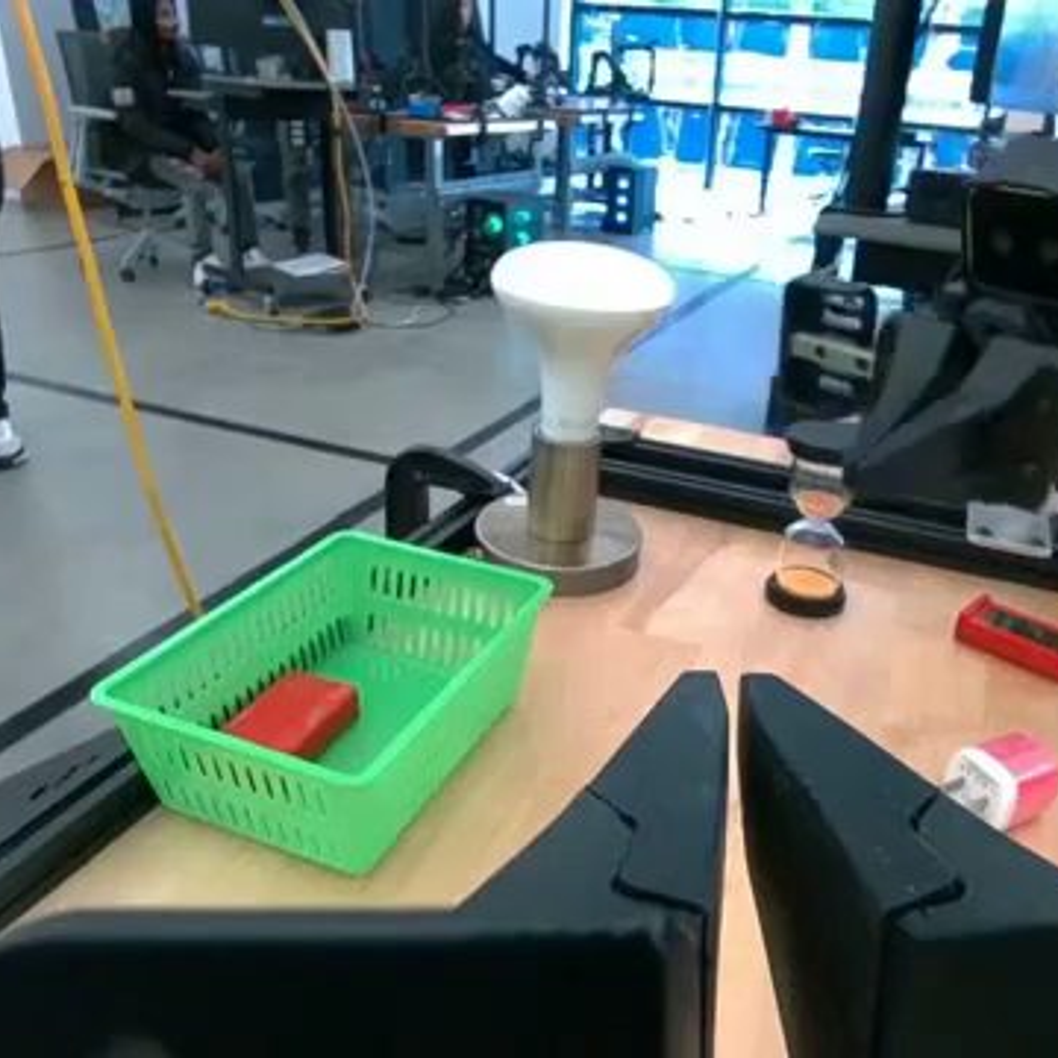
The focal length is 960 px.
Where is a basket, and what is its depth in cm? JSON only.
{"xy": [401, 618], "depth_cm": 44.6}
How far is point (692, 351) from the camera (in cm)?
347.2
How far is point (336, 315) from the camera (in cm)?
397.5
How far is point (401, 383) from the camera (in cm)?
335.1
